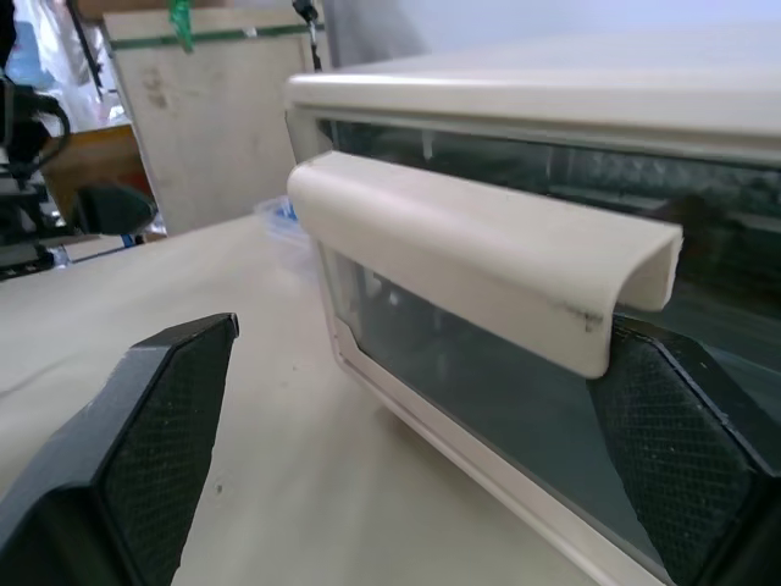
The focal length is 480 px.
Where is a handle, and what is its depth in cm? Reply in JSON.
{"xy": [476, 252], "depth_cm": 10.1}
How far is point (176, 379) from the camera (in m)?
0.073
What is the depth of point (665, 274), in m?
0.090
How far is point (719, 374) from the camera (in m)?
0.069
